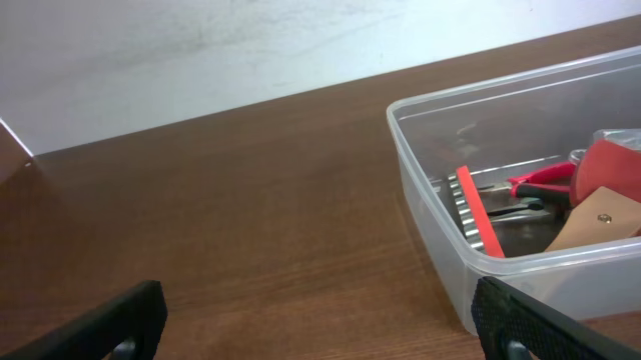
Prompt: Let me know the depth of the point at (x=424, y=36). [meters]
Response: 0.562

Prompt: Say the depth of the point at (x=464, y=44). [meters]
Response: 0.575

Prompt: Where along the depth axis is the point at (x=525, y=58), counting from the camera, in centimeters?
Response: 52.7

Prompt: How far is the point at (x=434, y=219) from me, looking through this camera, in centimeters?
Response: 19.4

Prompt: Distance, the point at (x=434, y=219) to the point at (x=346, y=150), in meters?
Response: 0.243

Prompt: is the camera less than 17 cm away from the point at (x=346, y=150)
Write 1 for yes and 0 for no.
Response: 0

